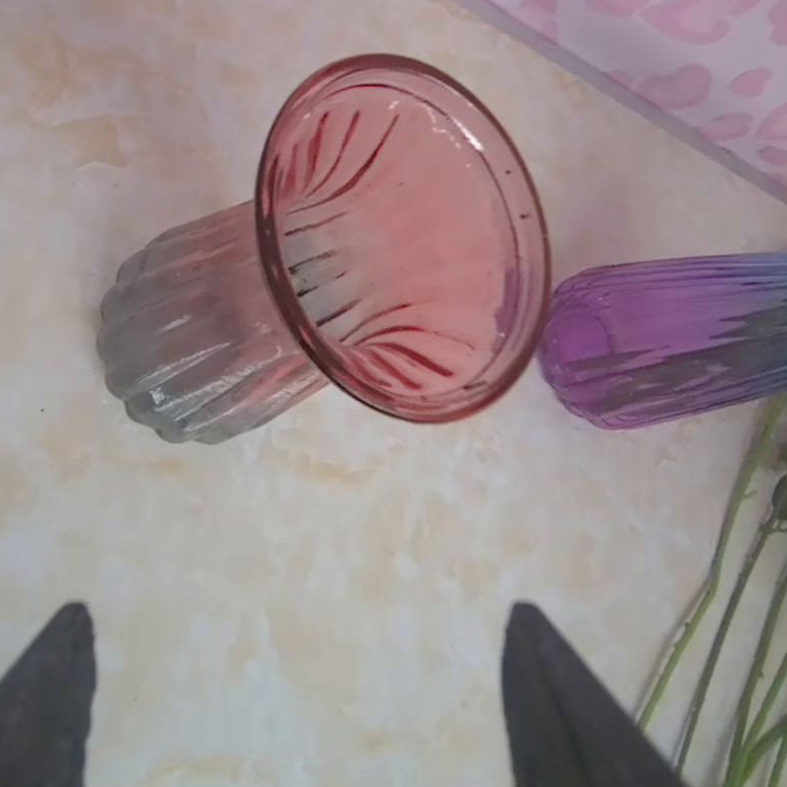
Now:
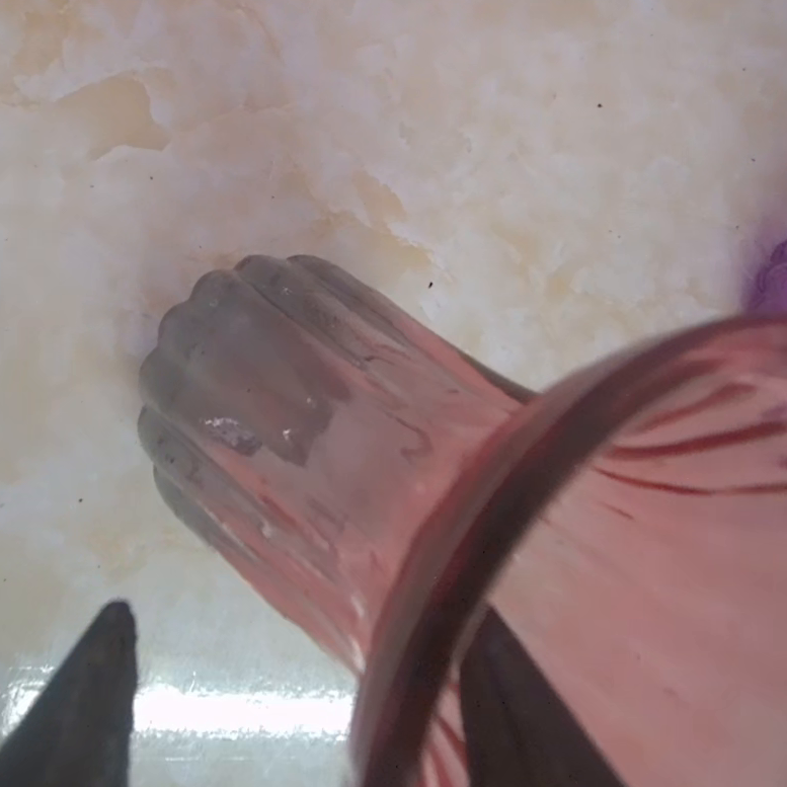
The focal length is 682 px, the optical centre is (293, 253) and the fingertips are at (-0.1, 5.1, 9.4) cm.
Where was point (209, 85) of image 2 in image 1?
[158, 132]
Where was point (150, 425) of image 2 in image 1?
[102, 352]
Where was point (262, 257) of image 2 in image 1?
[179, 229]
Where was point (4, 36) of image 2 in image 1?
[24, 82]
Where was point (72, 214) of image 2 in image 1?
[57, 200]
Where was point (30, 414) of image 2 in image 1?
[11, 338]
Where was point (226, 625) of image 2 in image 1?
[147, 529]
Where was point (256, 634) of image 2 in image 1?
[170, 537]
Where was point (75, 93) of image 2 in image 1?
[67, 123]
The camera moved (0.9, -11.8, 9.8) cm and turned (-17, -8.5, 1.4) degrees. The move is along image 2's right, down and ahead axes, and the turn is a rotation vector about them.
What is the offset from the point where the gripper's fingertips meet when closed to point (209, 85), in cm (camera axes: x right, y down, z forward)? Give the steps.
Same point in image 1: (158, 132)
Lens distortion: small
Corrected for the turn = (158, 132) rotated by (17, 8.5, -1.4) degrees = (247, -88)
Shift in y = -88 − 85 = -173 px
Pixels from centre = -88 − 253 = -341 px
Depth = (focal length × move down − pixels from centre × move ahead) ÷ shift = (682 × (-11.8) − (-341) × 9.8) ÷ (-173) = (-8047.6 − (-3341.8)) ÷ (-173) = -4705.8 ÷ (-173) = 27.2 cm
Right of the camera ≈ -3.4 cm
Down from the camera ≈ -6.3 cm
From the fingertips = (right, down, depth) − fingertips = (-3.4, -6.3, 27.2) − (-0.1, 5.1, 9.4) = (-3.3, -11.4, 17.8) cm
Between the fingers? no
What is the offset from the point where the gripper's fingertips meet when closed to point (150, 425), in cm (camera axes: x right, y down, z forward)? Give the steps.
Same point in image 1: (102, 352)
Lens distortion: small
Corrected for the turn = (102, 352) rotated by (17, 8.5, -1.4) degrees = (208, 151)
Shift in y = 151 − 425 = -274 px
Pixels from centre = 151 − 253 = -102 px
Depth = (focal length × move down − pixels from centre × move ahead) ÷ shift = (682 × (-11.8) − (-102) × 9.8) ÷ (-274) = (-8047.6 − (-999.6)) ÷ (-274) = -7048 ÷ (-274) = 25.7 cm
Right of the camera ≈ -5.4 cm
Down from the camera ≈ 6.1 cm
From the fingertips = (right, down, depth) − fingertips = (-5.4, 6.1, 25.7) − (-0.1, 5.1, 9.4) = (-5.3, 1.0, 16.3) cm
Between the fingers? no
